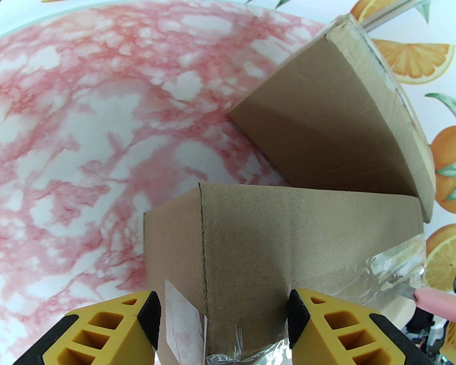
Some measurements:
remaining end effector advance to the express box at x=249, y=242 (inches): 0.3
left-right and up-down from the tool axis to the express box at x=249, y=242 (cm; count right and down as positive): [1.6, -2.3]
